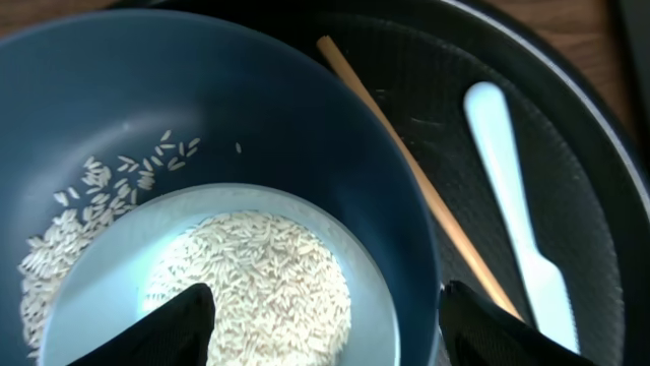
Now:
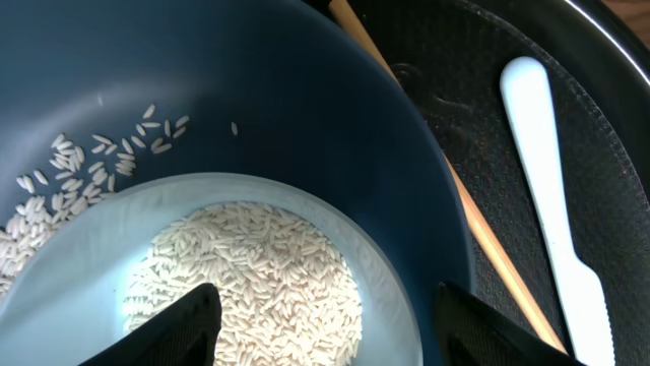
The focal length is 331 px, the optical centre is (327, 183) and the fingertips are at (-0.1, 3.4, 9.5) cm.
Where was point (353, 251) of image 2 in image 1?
[342, 250]
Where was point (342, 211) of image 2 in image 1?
[332, 215]
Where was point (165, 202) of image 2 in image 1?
[180, 212]
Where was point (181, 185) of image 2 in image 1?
[193, 196]
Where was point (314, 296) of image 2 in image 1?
[309, 290]
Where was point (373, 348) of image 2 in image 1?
[362, 336]
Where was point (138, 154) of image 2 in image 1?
[157, 171]
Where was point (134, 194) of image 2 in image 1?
[153, 205]
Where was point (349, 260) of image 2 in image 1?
[339, 258]
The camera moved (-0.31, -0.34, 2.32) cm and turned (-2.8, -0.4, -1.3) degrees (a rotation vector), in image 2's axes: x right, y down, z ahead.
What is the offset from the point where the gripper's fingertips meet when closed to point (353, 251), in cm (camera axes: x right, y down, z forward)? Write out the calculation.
Match in image 1: (342, 250)
Lens distortion: small
Corrected for the turn = (342, 250) rotated by (2.8, 0.4, 1.3) degrees = (343, 234)
Disparity in y = 234 - 251 = -17 px
Pixels from centre = 234 - 183 = 51 px
Depth = (focal length · move down - pixels from centre · move ahead) / disparity = (331 · (-0.34) - 51 · 2.32) / (-17) = (-112.54 - 118.32) / (-17) = -230.86 / (-17) = 13.6 cm
Right of the camera = (x - centre x) · depth / focal length = (353 - 327) · 13.6 / 331 = 1.1 cm
Down from the camera = (y - centre y) · depth / focal length = (251 - 183) · 13.6 / 331 = 2.8 cm
Offset = (right, down, depth) - fingertips = (1.1, 2.8, 13.6) - (-0.1, 3.4, 9.5) = (1.2, -0.6, 4.1) cm
Is that point where the fingertips would close? no
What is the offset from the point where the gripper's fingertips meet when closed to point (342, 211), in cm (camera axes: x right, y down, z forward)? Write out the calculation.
Match in image 1: (332, 215)
Lens distortion: small
Corrected for the turn = (332, 215) rotated by (2.8, 0.4, 1.3) degrees = (334, 199)
Disparity in y = 199 - 211 = -12 px
Pixels from centre = 199 - 183 = 16 px
Depth = (focal length · move down - pixels from centre · move ahead) / disparity = (331 · (-0.34) - 16 · 2.32) / (-12) = (-112.54 - 37.12) / (-12) = -149.66 / (-12) = 12.5 cm
Right of the camera = (x - centre x) · depth / focal length = (342 - 327) · 12.5 / 331 = 0.6 cm
Down from the camera = (y - centre y) · depth / focal length = (211 - 183) · 12.5 / 331 = 1.1 cm
Offset = (right, down, depth) - fingertips = (0.6, 1.1, 12.5) - (-0.1, 3.4, 9.5) = (0.7, -2.3, 3.0) cm
Is that point where the fingertips would close? no
